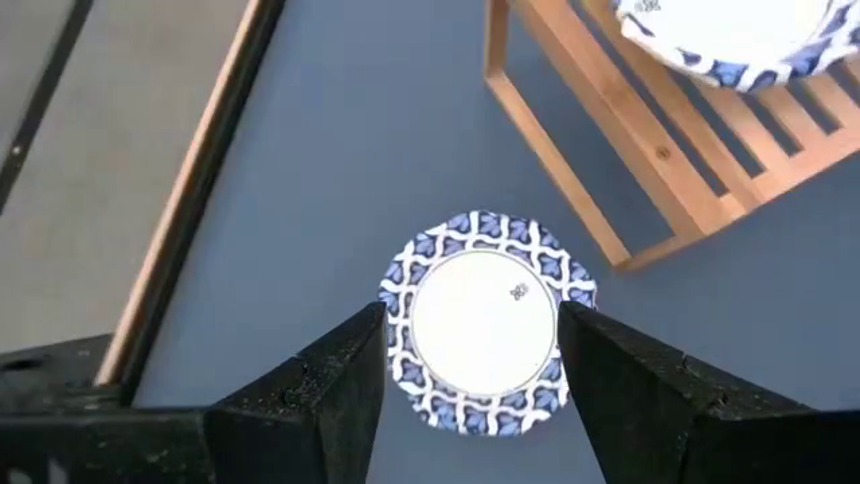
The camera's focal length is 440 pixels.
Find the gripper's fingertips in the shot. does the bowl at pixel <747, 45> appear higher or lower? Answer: Higher
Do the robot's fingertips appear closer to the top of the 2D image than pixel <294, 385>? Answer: Yep
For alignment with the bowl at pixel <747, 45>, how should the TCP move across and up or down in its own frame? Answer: 7.6 in right and 3.3 in up
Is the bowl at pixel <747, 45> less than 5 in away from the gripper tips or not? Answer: Nope
